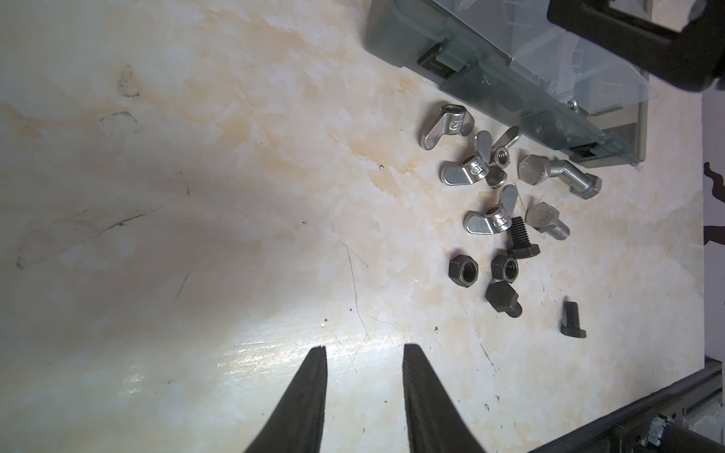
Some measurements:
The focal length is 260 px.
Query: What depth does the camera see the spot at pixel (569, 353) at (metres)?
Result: ~0.286 metres.
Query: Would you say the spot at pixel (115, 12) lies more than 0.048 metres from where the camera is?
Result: Yes.
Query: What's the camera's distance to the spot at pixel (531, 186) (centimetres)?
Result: ~25.5 centimetres.
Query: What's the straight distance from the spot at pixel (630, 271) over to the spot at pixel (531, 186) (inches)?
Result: ~9.1 inches.
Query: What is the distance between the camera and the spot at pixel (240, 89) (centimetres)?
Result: ~14.2 centimetres.
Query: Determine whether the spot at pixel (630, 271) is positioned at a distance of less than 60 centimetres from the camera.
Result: Yes.
